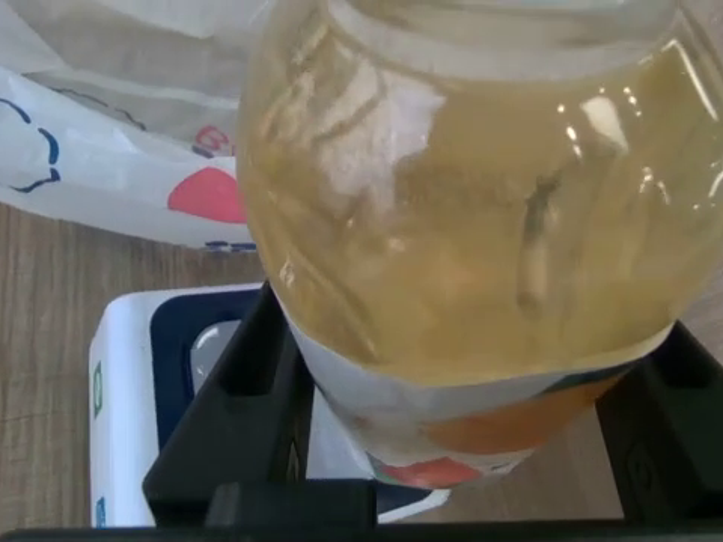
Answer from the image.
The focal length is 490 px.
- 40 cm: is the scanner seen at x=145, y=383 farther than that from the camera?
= no
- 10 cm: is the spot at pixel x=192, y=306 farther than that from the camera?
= yes
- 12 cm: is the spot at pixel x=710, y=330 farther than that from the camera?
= yes
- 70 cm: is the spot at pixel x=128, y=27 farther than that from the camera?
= no
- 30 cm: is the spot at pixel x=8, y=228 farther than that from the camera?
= no
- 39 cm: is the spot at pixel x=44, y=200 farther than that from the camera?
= no
